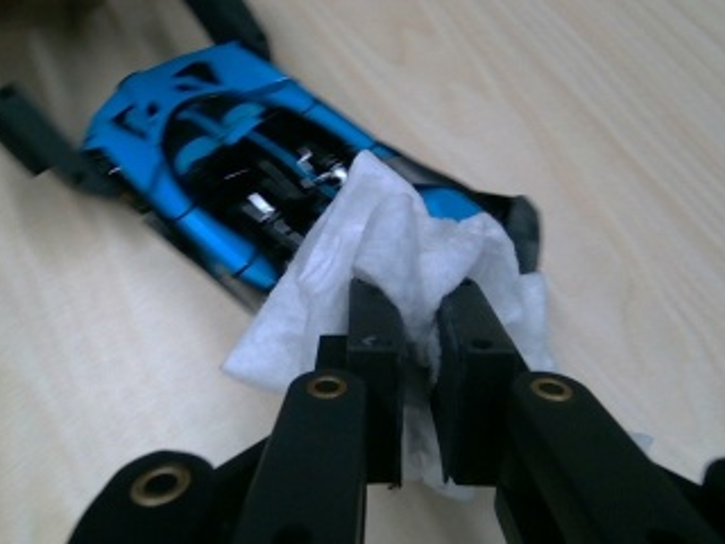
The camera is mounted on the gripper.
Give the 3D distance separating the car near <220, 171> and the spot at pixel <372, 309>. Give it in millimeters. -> 85
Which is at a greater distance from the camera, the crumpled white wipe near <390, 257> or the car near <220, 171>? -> car
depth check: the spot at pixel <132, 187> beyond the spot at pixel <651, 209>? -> no
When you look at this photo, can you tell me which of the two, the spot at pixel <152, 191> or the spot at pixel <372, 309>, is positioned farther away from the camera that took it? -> spot at pixel <152, 191>
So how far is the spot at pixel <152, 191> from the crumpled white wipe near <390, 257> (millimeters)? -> 92
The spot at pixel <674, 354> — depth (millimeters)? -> 152
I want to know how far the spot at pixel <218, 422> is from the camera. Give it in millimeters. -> 137
